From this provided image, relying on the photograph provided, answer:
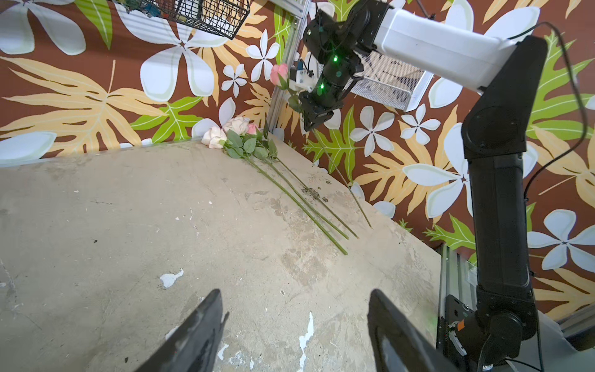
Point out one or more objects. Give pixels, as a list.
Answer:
- pink rose (278, 74)

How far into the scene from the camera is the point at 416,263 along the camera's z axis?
519mm

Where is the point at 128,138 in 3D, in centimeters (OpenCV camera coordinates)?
(-40.4, -10.4, 50.1)

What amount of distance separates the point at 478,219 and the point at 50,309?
55.7cm

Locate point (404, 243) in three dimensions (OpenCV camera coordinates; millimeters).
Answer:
(295, 152, 564)

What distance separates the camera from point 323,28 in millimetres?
402

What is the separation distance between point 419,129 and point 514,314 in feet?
1.421

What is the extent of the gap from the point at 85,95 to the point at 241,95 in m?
0.391

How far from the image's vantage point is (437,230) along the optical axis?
0.631 meters

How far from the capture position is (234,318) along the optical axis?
28.9 cm

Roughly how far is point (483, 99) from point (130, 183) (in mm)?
586

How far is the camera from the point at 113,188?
0.382 m

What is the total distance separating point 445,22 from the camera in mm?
496

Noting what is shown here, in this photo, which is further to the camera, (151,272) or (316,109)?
(316,109)

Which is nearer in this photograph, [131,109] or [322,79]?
[322,79]

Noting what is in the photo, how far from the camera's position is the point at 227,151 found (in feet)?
1.958

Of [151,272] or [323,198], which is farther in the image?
[323,198]

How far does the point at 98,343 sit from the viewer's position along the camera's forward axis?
22.5cm
